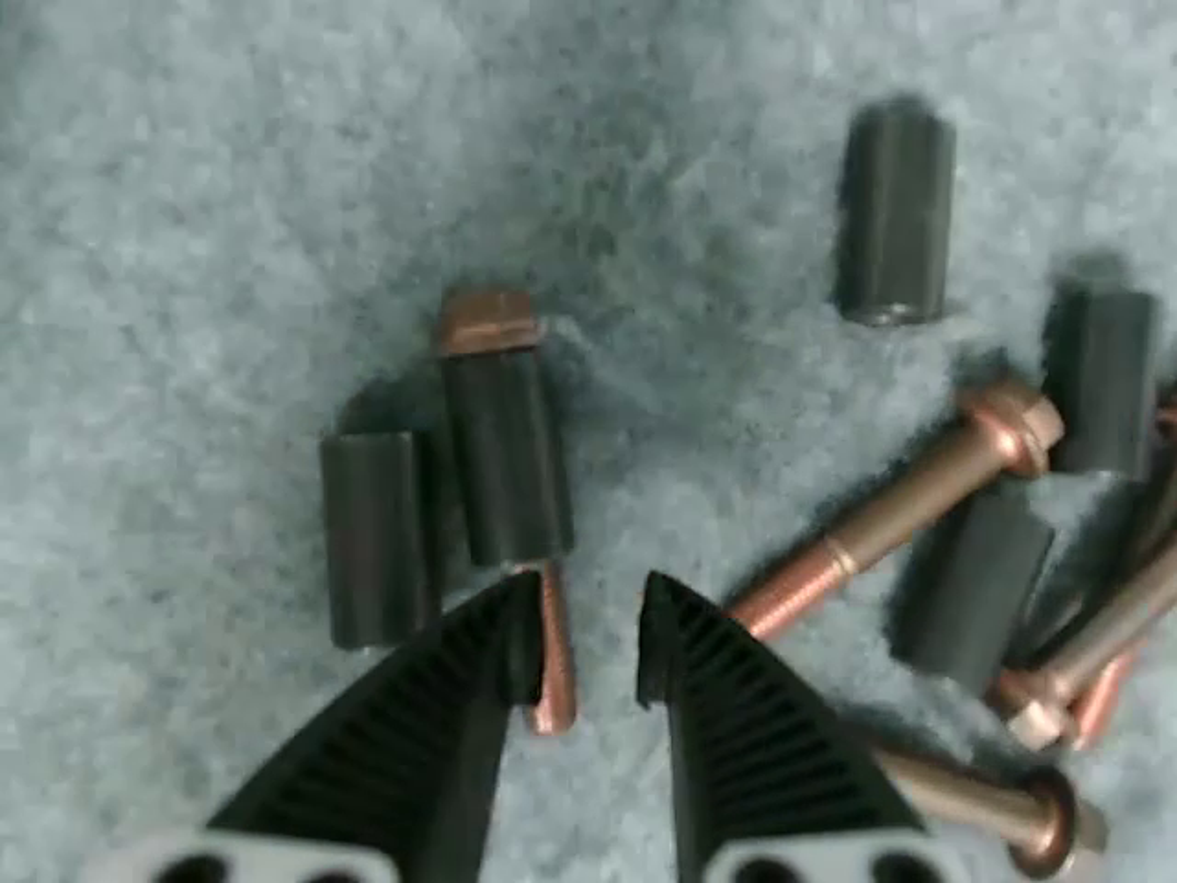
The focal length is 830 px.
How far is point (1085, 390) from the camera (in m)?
0.148
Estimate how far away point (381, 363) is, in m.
0.136
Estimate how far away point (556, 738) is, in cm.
14.1
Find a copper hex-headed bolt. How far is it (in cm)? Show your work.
Position in the image: (1012, 427)
Endpoints: (783, 565), (1051, 404)
Size in the image = √((1051 − 783)² + (565 − 404)²) = 313 px
Actual size ≈ 5.3 cm
Depth = focal length × actual size ÷ size in the image = 830 × 5.3 ÷ 313 = 14.1 cm
